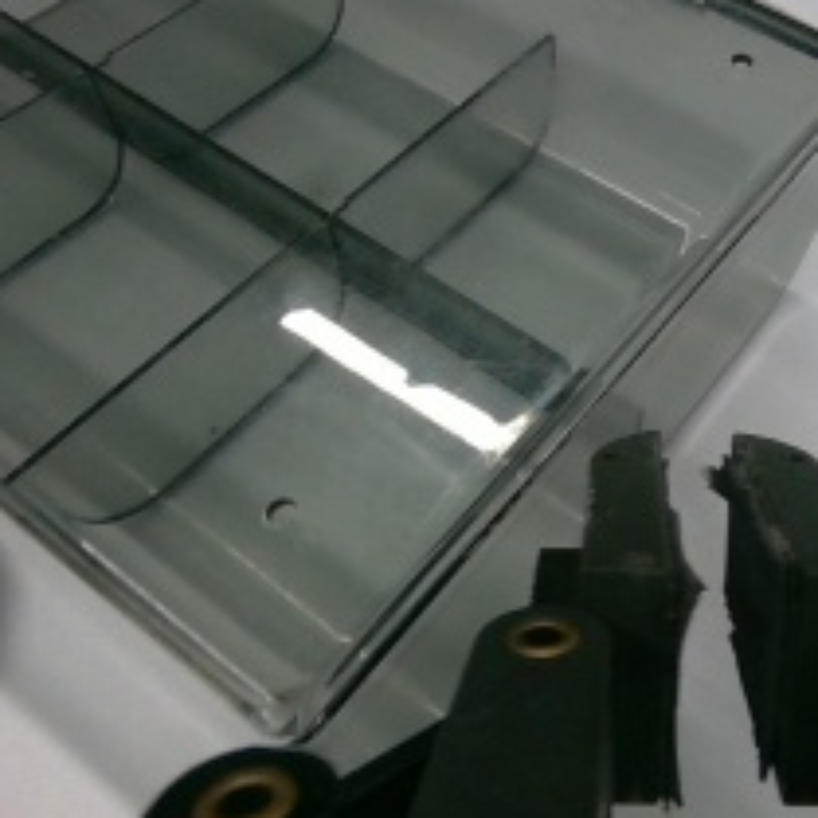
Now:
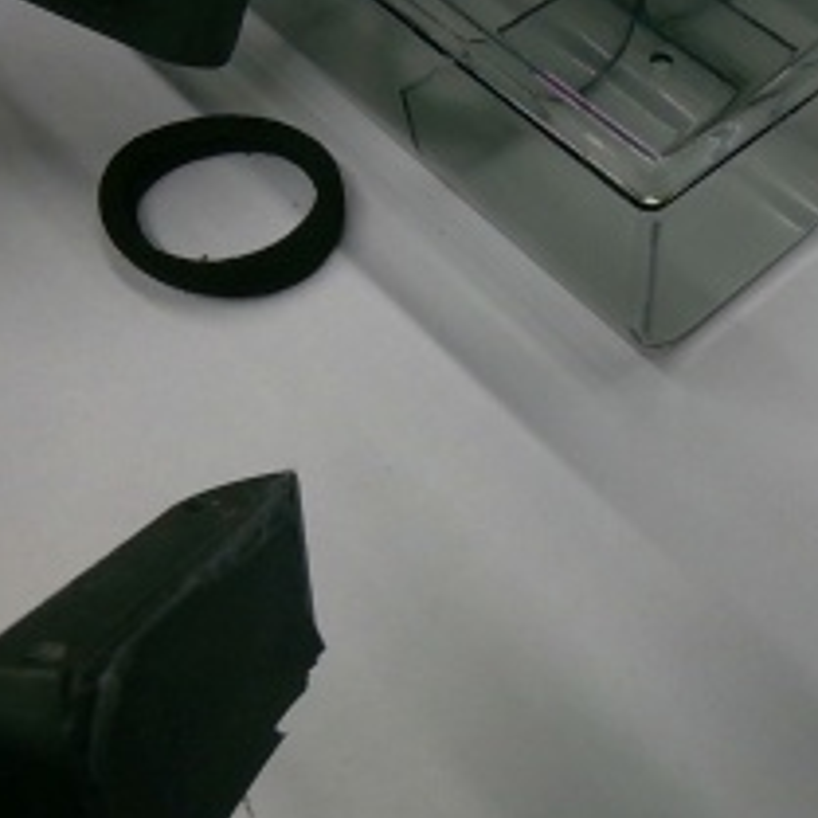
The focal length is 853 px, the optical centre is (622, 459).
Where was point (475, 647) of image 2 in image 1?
out of view
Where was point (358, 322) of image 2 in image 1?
[6, 777]
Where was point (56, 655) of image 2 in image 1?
on the gripper
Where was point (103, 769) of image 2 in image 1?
on the gripper
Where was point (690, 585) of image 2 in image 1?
out of view
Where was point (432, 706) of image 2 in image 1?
out of view
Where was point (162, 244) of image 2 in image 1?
out of view
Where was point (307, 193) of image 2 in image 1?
out of view
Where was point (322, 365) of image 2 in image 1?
out of view
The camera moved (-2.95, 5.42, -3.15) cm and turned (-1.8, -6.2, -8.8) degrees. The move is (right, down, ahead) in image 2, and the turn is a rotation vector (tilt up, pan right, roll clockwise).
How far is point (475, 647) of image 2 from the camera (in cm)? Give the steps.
Match in image 1: out of view, so can't triangulate
Estimated depth ≈ 13.5 cm
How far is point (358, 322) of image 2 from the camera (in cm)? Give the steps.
Match in image 1: (6, 777)
Lens distortion: small
Corrected for the turn = (6, 777) rotated by (1.8, 6.2, 8.8) degrees = (106, 643)
Disparity in y = 643 − 322 = 321 px
Pixels from centre = 643 − 459 = 184 px
Depth = (focal length × move down − pixels from centre × move ahead) / disparity = (853 × 5.42 − 184 × (-3.15)) / 321 = (4623.26 − (-579.6)) / 321 = 5202.86 / 321 = 16.2 cm
